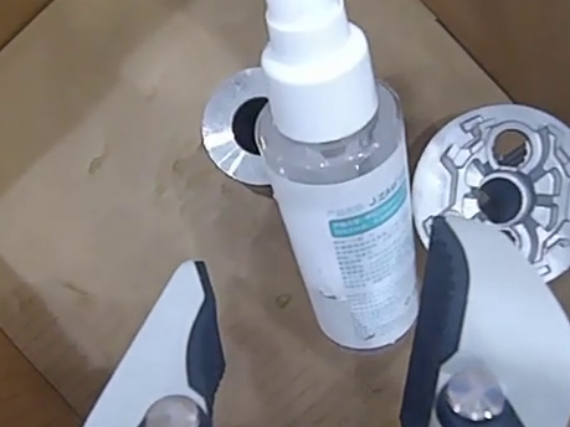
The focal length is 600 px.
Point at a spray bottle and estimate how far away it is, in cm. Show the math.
Location: (328, 132)
Edges: (264, 158), (402, 117)
Size in pixels = √((402 - 264)² + (158 - 117)²) = 144 px
Physical size ≈ 3.7 cm
Depth = focal length × physical size / size in pixels = 600 × 3.7 / 144 = 15.4 cm
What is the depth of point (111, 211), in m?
0.246
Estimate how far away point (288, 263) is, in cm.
24.5
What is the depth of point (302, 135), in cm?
14.6
